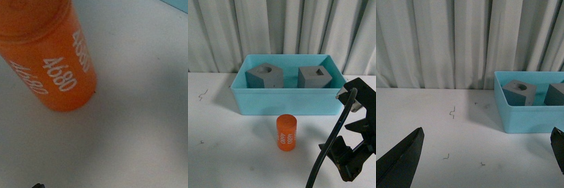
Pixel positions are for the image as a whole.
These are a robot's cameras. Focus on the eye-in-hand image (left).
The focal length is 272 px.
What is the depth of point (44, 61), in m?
0.13
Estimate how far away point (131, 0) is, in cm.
22.2
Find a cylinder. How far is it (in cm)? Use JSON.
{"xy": [36, 37], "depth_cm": 11.9}
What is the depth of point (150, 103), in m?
0.19
